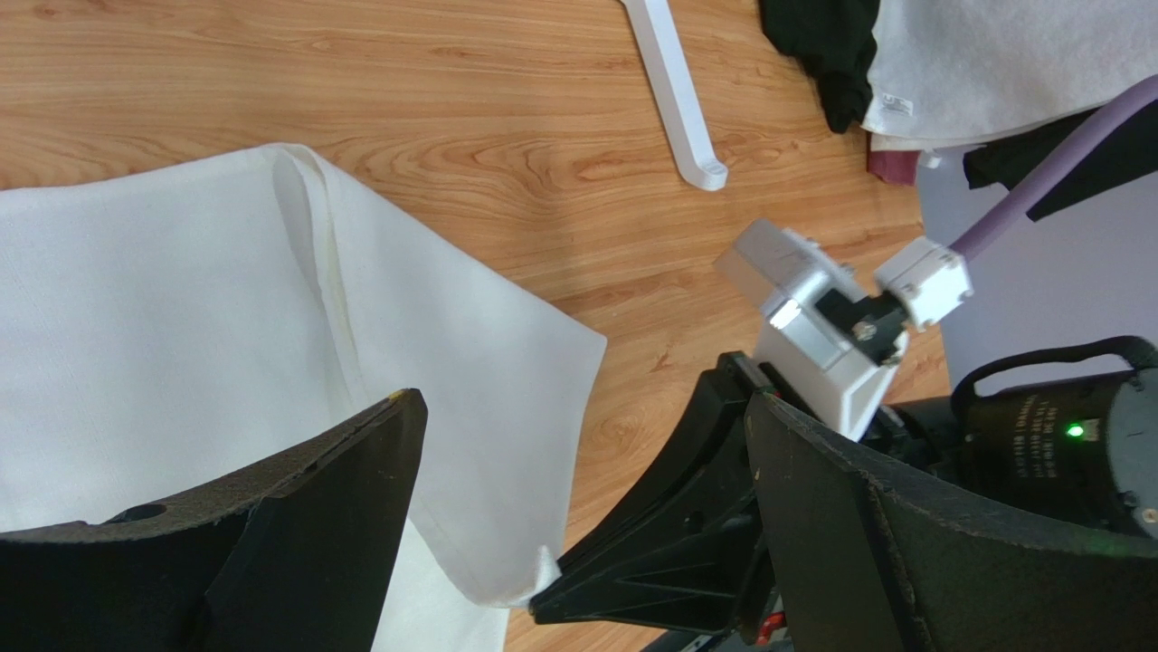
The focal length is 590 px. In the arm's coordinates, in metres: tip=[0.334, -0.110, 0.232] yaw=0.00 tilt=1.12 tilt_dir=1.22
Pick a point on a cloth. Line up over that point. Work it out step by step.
Cloth: at (231, 295)
Where the gripper would land: (356, 405)
Gap right in the picture ~ -0.066 m
Gap up in the picture ~ 0.054 m
Picture right, in the arm's axes = (cos(yaw), sin(yaw)) = (cos(0.00), sin(0.00)) = (1.000, 0.000)
Picture up, in the arm's axes = (-sin(yaw), cos(yaw)) = (0.000, 1.000)
Move = gap right * picture right + gap up * picture up = -0.066 * (1.000, 0.000) + 0.054 * (0.000, 1.000) = (-0.066, 0.054) m
Goal = tip + move = (0.334, -0.110) + (-0.066, 0.054) = (0.268, -0.056) m
Length of the move = sqrt((-0.066)**2 + 0.054**2) = 0.085 m
Lined up to begin with (within 0.02 m)? 0.085 >= 0.02, so no
